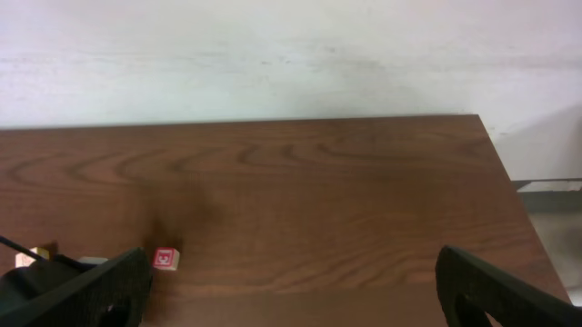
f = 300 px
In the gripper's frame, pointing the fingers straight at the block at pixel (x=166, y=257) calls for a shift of 20 cm left and 27 cm down.
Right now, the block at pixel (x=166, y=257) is 44 cm from the gripper tips.
